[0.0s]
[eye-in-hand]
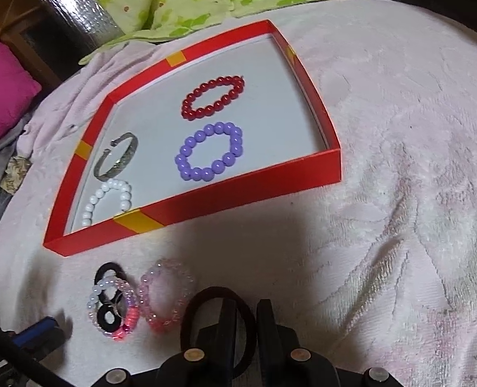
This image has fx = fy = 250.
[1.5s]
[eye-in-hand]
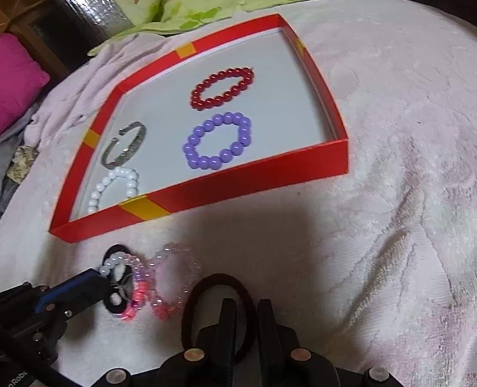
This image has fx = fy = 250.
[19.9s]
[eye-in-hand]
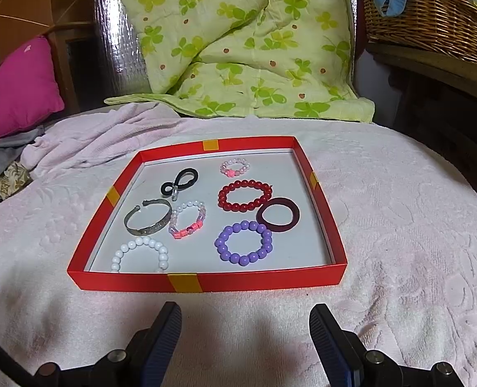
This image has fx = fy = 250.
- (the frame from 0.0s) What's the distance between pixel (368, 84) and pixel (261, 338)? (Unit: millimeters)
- 226 millimetres
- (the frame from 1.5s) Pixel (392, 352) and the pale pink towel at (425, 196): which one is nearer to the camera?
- Pixel (392, 352)
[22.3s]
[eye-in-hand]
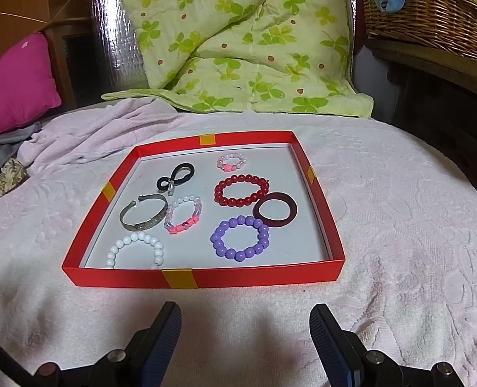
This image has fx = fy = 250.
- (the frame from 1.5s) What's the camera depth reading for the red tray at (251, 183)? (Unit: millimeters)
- 154 millimetres
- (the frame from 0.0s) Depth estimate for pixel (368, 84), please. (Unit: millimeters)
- 199 millimetres
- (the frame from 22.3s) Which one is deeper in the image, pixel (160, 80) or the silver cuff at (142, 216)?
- Pixel (160, 80)
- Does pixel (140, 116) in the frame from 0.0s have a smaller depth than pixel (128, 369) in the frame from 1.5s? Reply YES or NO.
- NO
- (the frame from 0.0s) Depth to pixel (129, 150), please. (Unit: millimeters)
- 243 millimetres
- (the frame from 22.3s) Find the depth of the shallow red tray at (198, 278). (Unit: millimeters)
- 198 millimetres
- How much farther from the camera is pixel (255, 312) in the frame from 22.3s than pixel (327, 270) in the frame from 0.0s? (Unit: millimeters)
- 64 millimetres
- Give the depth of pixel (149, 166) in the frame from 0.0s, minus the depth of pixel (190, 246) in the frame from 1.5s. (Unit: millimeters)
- 64 millimetres
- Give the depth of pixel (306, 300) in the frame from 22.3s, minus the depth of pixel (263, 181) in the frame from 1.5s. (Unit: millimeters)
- 38 millimetres
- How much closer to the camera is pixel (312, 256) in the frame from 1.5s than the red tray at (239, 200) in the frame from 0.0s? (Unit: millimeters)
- 31 millimetres
